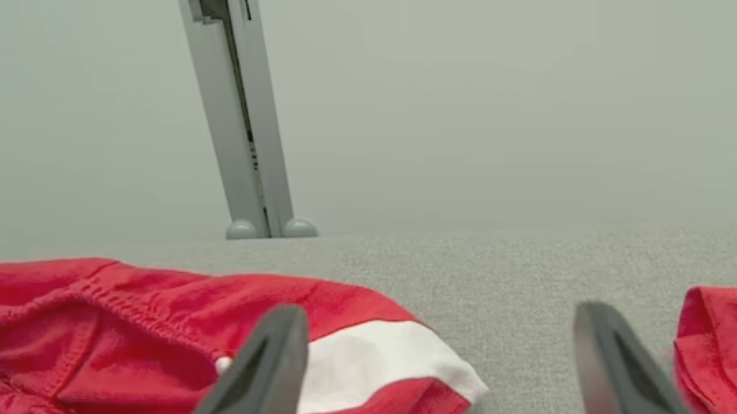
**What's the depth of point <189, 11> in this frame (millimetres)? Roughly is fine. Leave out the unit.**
738

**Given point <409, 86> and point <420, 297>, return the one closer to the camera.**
point <420, 297>

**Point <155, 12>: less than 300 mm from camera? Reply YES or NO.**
NO

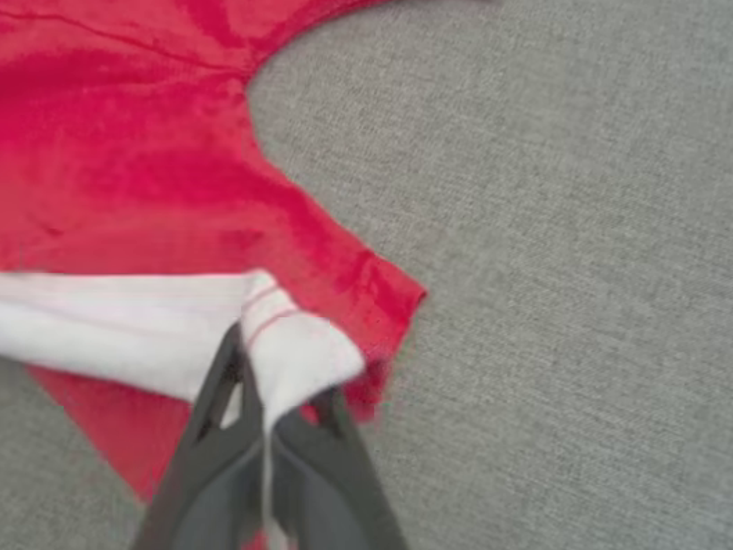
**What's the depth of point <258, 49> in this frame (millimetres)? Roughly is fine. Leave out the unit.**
231

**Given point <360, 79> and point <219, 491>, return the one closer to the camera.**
point <219, 491>

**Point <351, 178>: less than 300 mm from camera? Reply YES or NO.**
YES

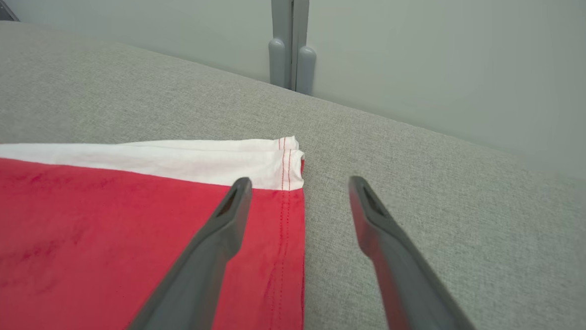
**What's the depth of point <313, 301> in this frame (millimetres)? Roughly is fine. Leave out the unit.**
159

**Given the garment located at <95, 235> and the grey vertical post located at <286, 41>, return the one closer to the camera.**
garment

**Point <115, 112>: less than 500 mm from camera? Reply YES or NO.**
YES

